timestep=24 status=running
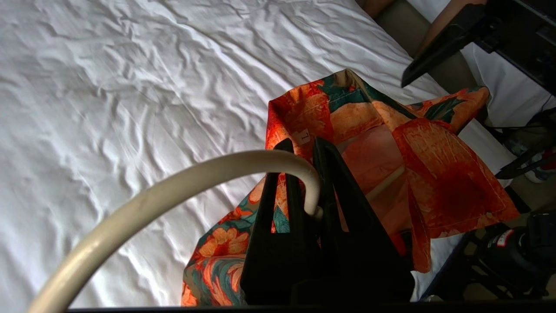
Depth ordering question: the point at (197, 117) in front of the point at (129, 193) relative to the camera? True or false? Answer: False.
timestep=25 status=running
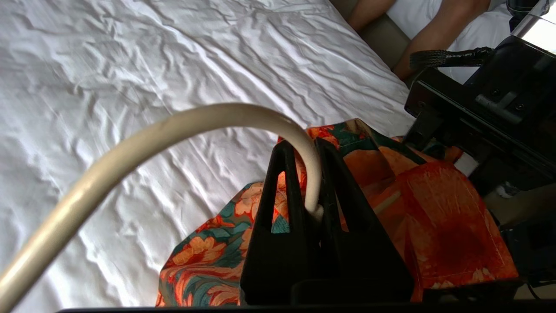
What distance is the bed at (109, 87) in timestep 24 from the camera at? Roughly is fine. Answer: About 570 millimeters.
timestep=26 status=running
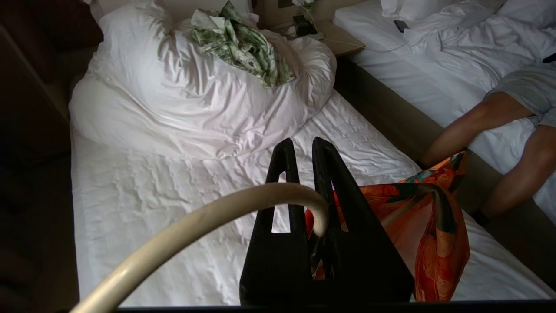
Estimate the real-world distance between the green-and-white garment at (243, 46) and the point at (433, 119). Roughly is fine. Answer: About 1219 millimeters.
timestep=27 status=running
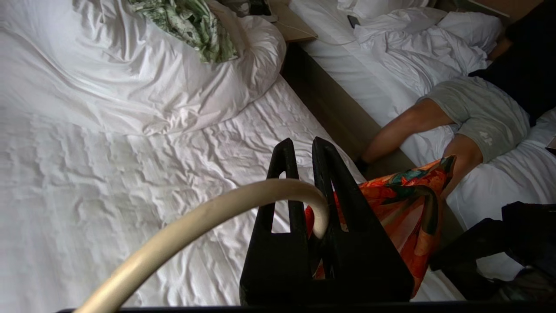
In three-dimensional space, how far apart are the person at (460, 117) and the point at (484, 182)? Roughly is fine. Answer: About 337 millimeters.
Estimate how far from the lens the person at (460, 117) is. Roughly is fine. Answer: About 1358 millimeters.
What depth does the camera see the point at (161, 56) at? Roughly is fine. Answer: About 869 millimeters.
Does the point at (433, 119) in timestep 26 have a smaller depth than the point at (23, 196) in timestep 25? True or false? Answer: False.
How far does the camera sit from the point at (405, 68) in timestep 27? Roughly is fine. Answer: About 1495 millimeters.
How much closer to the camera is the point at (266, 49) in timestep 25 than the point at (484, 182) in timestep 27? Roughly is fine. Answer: 530 millimeters.
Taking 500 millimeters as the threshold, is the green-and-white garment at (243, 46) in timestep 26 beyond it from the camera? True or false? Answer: True.
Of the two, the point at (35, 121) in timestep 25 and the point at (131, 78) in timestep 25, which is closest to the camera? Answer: The point at (35, 121) in timestep 25.
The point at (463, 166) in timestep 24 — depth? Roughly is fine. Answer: About 164 millimeters.
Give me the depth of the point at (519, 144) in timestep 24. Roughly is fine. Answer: About 1337 millimeters.
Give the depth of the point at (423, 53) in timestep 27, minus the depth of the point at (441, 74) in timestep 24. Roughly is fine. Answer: 288 millimeters.
